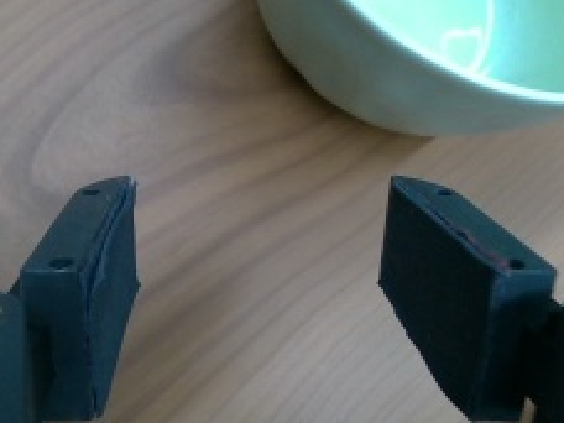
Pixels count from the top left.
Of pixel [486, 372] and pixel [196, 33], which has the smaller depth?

pixel [486, 372]

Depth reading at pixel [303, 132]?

about 6.7 in

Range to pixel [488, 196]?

about 7.3 in

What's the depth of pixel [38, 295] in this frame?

about 2.7 in

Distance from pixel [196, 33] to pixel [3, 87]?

about 2.4 in

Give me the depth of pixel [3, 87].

about 5.6 in

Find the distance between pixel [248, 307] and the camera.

about 6.0 in

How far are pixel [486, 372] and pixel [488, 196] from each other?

about 4.6 in

